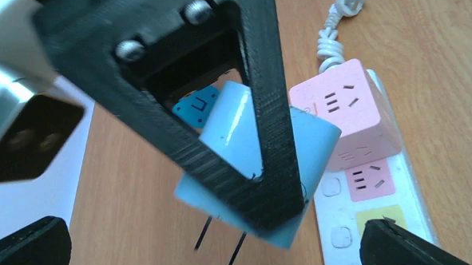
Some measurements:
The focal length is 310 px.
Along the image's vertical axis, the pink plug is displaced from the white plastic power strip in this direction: up.
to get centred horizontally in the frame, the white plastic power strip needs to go left.
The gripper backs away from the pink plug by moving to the left.
